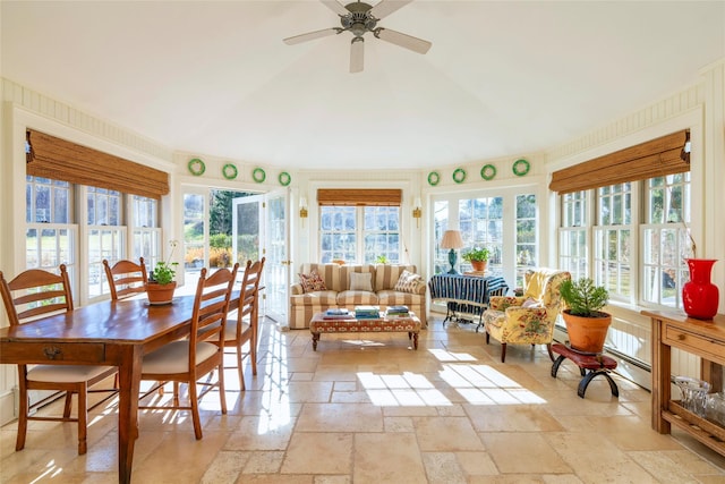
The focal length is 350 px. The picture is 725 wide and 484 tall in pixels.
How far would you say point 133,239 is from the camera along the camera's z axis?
12.7 ft

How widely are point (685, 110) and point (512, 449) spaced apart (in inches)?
110

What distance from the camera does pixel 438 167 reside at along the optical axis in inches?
215

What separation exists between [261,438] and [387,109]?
3768 millimetres

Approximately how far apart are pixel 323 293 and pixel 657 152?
3899mm

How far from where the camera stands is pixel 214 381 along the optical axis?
121 inches

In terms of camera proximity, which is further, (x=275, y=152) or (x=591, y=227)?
(x=275, y=152)

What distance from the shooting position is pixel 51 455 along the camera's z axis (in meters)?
2.02

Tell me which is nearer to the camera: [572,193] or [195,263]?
[572,193]

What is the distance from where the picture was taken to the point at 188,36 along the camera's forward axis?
8.97ft

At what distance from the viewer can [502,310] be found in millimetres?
3850

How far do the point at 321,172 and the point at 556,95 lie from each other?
3.43 metres

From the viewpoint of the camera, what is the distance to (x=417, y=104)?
423 cm

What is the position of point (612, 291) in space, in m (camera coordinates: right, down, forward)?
(2.60, 0.52, 3.60)

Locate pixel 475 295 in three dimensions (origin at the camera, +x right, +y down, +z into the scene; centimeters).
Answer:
(150, 71, 462)

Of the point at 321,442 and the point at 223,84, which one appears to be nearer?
the point at 321,442

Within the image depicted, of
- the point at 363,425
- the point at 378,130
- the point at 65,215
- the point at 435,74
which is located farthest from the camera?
the point at 378,130

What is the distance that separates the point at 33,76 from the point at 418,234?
4651 mm

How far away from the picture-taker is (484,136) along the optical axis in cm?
456

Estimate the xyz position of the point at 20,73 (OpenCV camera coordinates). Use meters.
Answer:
(-2.40, -1.19, 2.44)

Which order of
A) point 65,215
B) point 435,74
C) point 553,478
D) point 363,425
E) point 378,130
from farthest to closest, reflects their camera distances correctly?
1. point 378,130
2. point 435,74
3. point 65,215
4. point 363,425
5. point 553,478

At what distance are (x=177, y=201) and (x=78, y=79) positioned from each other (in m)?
1.94

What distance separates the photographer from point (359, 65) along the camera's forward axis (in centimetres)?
274
